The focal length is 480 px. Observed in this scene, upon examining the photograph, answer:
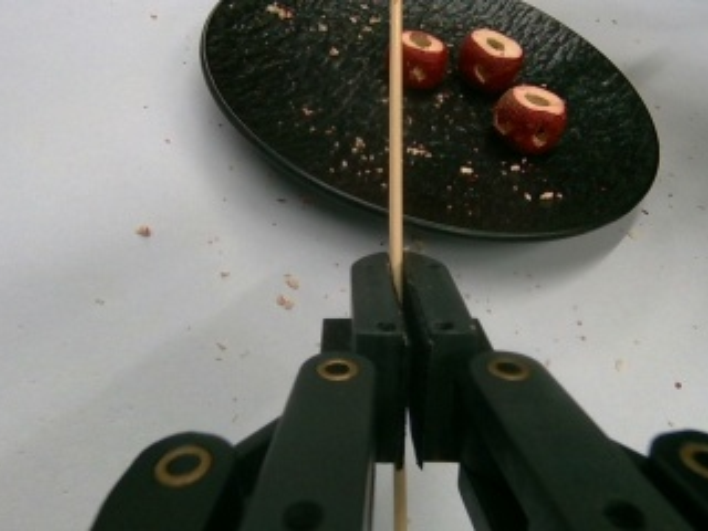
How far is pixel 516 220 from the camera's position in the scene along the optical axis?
0.170m

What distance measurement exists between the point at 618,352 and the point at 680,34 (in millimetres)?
317

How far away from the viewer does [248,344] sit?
0.143 m

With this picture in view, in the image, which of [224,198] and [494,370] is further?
[224,198]

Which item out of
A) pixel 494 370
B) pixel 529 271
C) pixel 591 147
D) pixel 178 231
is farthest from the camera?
pixel 591 147

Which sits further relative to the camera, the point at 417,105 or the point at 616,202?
the point at 417,105

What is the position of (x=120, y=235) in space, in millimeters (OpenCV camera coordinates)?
(-78, -10, 158)

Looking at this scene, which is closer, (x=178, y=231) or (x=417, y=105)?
(x=178, y=231)

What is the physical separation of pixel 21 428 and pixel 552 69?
0.275 metres

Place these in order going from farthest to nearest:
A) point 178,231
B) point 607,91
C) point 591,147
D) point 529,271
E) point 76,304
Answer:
point 607,91 → point 591,147 → point 529,271 → point 178,231 → point 76,304

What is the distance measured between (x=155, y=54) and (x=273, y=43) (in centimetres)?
5.7

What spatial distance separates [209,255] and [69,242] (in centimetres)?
4.4

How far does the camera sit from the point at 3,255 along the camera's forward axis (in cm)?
14.5

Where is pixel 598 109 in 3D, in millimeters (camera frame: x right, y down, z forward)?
(119, -76, 235)

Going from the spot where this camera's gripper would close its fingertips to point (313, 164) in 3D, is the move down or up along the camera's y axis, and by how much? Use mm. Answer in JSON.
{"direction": "up", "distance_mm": 41}

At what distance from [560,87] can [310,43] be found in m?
0.129

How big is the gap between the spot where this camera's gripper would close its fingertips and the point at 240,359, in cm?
5.4

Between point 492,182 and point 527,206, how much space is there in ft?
0.062

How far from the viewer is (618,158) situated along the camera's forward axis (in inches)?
8.25

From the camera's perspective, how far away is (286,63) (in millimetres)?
215

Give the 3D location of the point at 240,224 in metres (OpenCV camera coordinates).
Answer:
(-0.041, -0.015, 0.170)

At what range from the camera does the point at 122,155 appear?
18.0 centimetres

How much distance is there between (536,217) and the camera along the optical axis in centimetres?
17.3

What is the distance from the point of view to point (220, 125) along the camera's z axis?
201mm

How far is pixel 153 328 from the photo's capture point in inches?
5.53

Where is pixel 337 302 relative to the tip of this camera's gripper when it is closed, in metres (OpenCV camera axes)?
(-0.014, 0.006, 0.046)

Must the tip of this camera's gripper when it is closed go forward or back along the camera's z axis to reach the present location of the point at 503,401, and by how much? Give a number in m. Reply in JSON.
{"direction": "back", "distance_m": 0.053}
